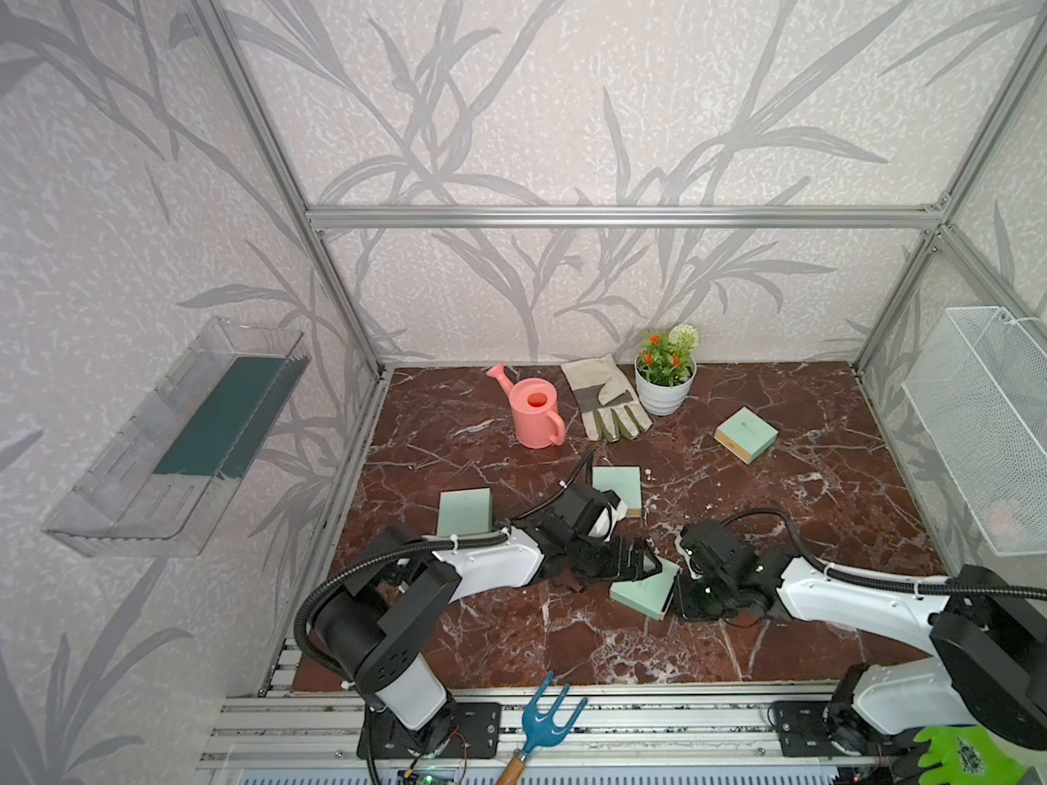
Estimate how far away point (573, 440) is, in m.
1.09
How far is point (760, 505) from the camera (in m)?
1.00
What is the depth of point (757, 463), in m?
1.06
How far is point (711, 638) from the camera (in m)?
0.84
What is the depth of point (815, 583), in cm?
57.8
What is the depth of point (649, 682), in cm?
79.6
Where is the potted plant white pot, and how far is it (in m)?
(665, 366), 1.024 m
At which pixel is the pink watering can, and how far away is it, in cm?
(538, 424), 102.3 cm
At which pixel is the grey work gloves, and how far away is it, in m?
(611, 412), 1.130 m
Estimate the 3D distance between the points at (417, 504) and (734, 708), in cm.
65.9
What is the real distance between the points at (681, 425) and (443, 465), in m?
0.51
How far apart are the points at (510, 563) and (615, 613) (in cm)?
34.2
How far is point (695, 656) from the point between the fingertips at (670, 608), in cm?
8.0
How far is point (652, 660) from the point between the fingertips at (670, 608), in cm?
8.6
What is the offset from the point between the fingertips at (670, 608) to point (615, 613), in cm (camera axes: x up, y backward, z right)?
-0.9, -0.6, -9.3
